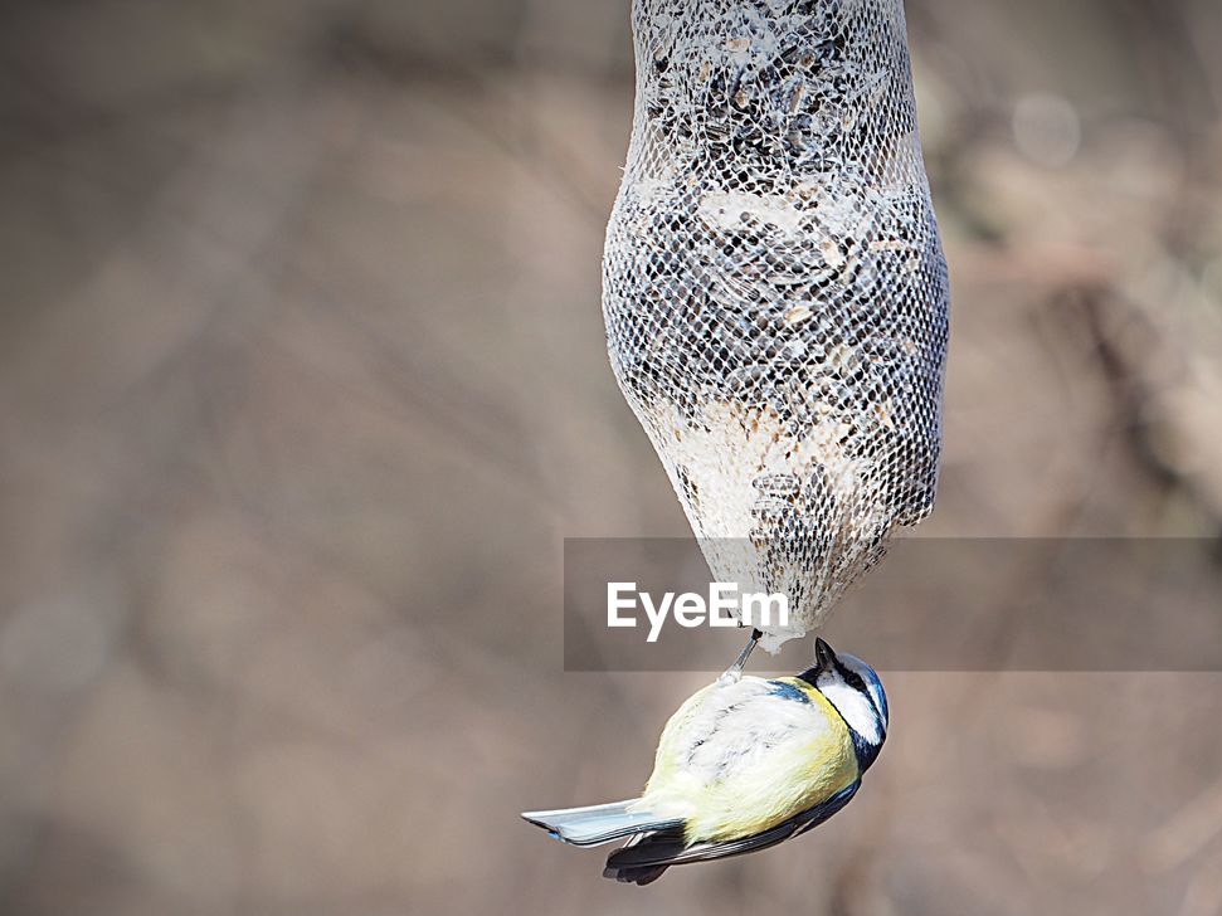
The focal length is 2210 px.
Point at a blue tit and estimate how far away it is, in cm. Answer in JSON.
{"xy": [741, 770], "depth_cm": 57.7}
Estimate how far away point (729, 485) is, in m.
0.599
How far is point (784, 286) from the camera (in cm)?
59.0
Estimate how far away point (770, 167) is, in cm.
59.6
